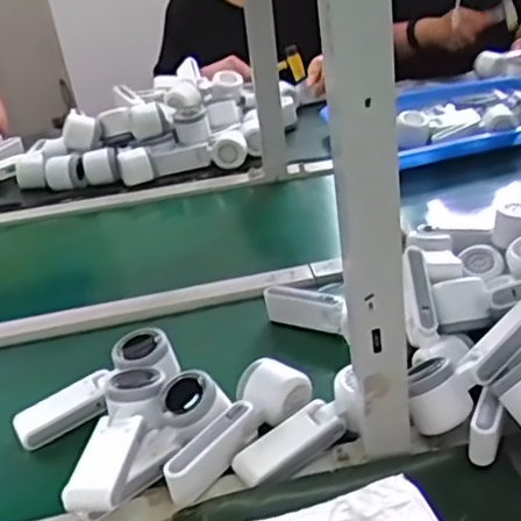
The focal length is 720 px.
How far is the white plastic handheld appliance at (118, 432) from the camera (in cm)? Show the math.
Opposite edges: (145, 367), (86, 515)
Real span ≈ 14.7 cm
Span in pixels = sqrt((145 - 86)^2 + (515 - 367)^2) = 159 px
Distance = focal length * real span / span in pixels = 720 * 14.7 / 159 = 66.6 cm
